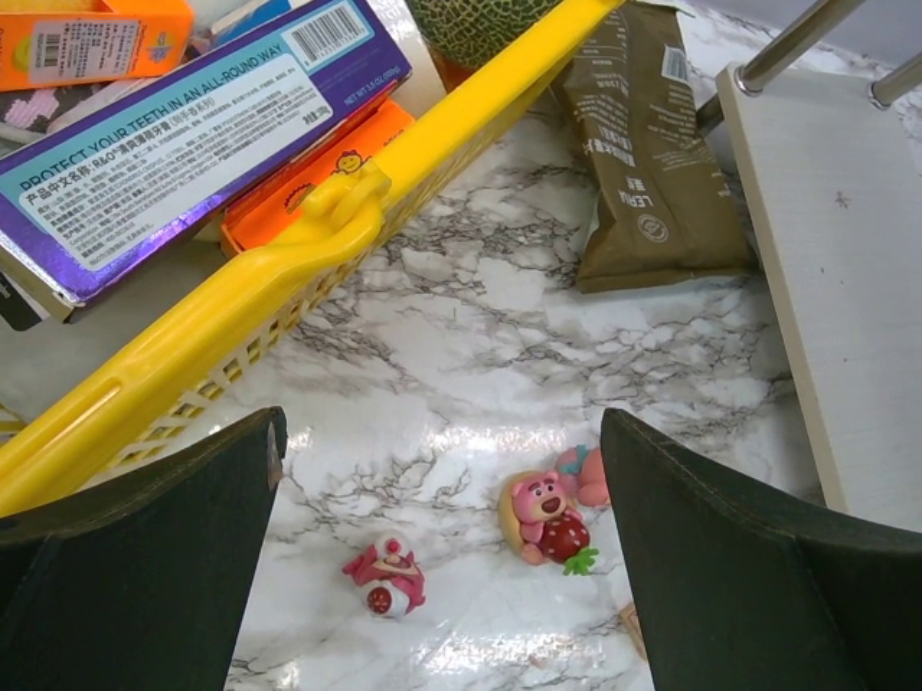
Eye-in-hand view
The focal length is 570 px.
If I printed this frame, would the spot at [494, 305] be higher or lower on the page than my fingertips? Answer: Higher
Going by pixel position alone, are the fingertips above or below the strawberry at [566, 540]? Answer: Above
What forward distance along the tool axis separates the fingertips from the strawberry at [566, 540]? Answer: 5.3 centimetres
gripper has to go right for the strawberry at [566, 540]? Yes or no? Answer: Yes
